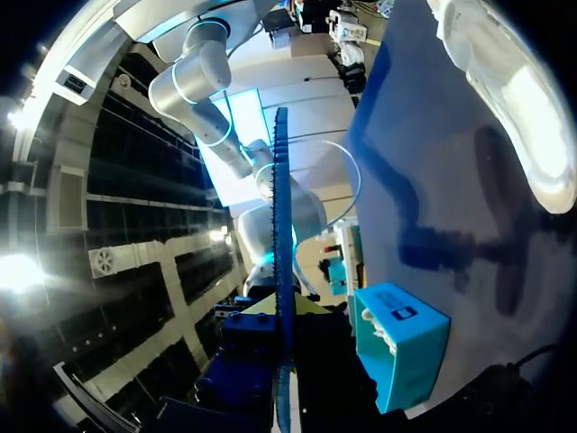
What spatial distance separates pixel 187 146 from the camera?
14.733 feet

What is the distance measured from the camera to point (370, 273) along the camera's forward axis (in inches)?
32.33

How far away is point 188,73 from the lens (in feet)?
0.84

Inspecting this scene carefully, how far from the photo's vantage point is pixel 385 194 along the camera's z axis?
1.795 feet

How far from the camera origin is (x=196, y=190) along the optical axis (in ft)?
15.47

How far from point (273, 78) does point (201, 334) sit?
5.51 metres

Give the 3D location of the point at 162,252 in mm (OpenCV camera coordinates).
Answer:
(-2667, 670, 3442)

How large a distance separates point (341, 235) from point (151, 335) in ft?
12.85

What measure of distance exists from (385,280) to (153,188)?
14.396 feet

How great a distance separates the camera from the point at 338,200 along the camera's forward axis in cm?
222.7

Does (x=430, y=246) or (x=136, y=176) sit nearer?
(x=430, y=246)

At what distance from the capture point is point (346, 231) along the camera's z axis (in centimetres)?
173.6

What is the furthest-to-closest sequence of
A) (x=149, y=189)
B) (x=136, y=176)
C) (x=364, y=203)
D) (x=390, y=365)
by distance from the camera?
(x=149, y=189), (x=136, y=176), (x=364, y=203), (x=390, y=365)

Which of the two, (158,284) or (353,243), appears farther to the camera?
(158,284)

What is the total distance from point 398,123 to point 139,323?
167.93 inches

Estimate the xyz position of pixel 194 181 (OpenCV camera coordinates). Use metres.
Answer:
(-2.509, -1.063, 4.674)

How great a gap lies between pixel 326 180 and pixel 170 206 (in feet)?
11.75

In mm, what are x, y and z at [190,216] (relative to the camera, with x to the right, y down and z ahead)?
(-2460, -103, 4451)

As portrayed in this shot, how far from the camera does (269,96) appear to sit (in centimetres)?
211.7

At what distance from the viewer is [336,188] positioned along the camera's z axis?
2211 millimetres

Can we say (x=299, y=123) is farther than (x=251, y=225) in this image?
Yes

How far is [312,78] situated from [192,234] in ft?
14.03

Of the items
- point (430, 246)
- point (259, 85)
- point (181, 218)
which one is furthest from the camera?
point (181, 218)
